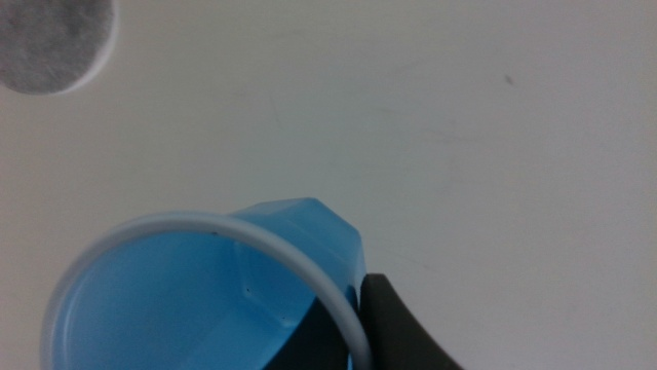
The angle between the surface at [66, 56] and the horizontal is 2 deg.
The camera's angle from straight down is 6 deg.
